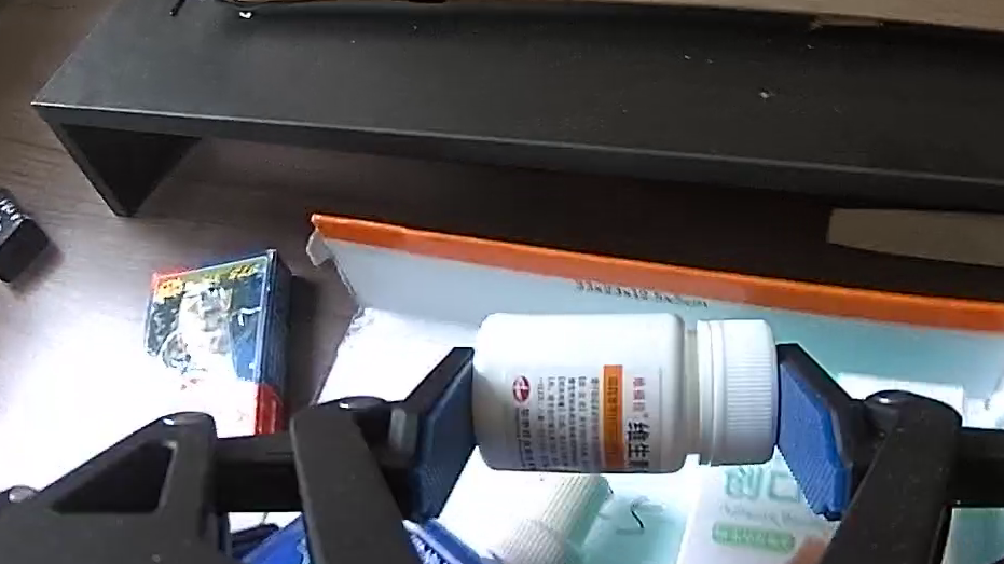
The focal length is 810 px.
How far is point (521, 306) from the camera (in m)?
0.25
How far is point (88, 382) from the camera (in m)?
0.27
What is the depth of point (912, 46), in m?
0.23
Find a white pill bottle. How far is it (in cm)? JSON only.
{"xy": [648, 391], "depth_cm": 12.5}
